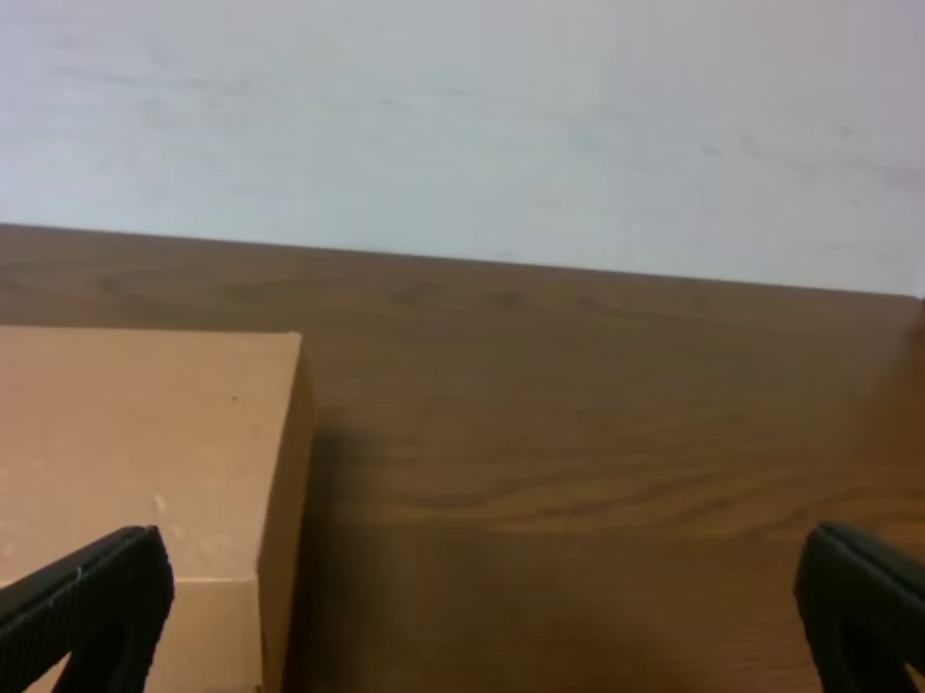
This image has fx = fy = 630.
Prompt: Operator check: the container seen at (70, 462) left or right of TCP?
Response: left

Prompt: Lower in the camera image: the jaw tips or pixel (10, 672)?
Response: pixel (10, 672)

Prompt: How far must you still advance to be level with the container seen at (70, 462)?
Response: 8.6cm

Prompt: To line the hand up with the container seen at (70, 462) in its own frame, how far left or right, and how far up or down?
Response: 12.3cm to the left, then 4.2cm down

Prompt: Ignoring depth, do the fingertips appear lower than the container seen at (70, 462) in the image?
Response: yes

